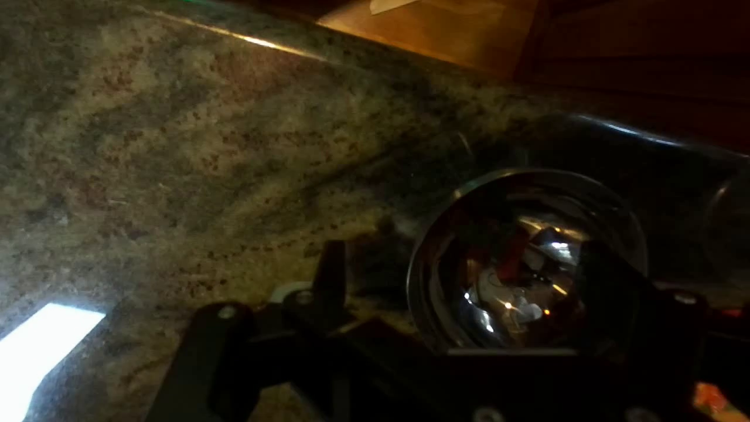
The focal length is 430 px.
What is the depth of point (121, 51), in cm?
23.3
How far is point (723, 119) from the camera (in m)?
0.426
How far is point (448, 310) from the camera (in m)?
0.240
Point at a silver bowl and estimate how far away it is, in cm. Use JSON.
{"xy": [490, 286], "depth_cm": 24.7}
